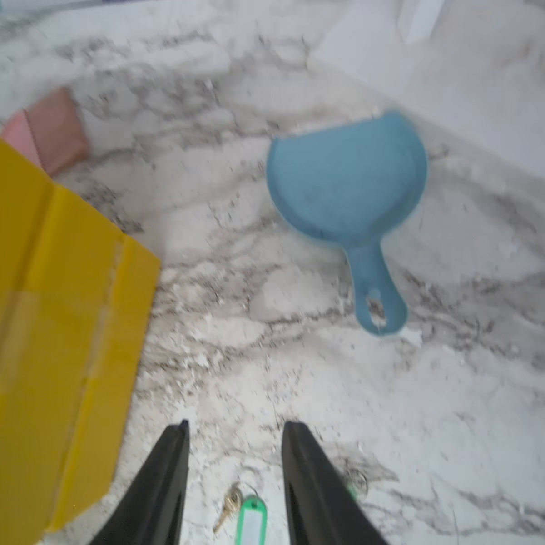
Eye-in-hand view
Question: Should the hand be moved left or right to match up with the green tag?
Answer: right

Question: What vertical offset, in the gripper frame, lies between the green tag and the gripper's approach axis, in millimeters?
Answer: 183 millimetres down

Question: How far is the green tag from where the picture was taken, in millimeters?
Answer: 244 millimetres

